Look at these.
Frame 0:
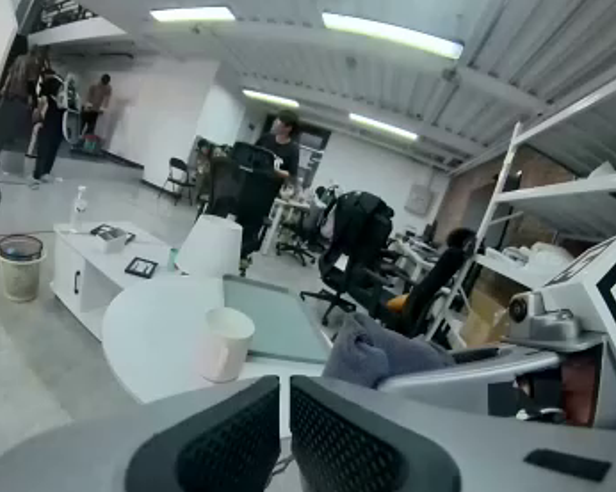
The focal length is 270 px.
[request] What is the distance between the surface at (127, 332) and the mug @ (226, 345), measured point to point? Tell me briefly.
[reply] About 0.19 m.
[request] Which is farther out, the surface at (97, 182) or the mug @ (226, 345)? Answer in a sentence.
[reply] The surface at (97, 182) is further away.
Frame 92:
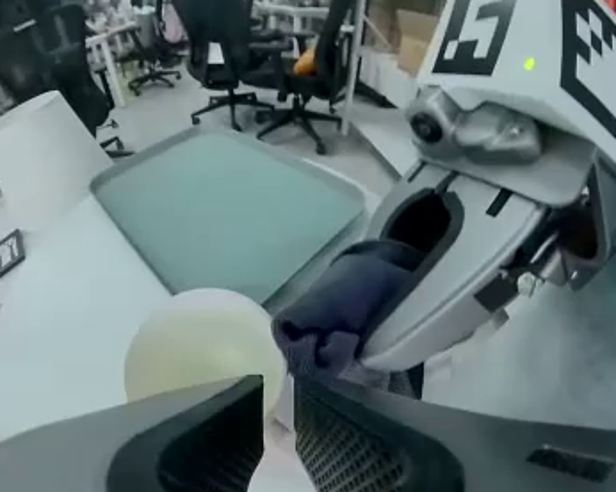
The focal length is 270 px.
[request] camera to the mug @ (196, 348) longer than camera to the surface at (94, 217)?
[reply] no
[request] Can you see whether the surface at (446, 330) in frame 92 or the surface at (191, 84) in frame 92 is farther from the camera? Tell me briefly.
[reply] The surface at (191, 84) in frame 92.
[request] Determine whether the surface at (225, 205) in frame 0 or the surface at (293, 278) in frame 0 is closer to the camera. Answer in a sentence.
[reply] The nearer one is the surface at (225, 205) in frame 0.
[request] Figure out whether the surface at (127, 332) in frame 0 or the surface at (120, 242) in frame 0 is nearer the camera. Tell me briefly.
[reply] Closer: the surface at (127, 332) in frame 0
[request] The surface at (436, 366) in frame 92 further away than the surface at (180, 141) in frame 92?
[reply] no
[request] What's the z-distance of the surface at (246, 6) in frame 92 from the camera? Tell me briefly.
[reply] 1.18 m, roughly.
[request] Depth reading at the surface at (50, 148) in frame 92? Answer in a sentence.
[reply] The surface at (50, 148) in frame 92 sits about 0.28 m away.
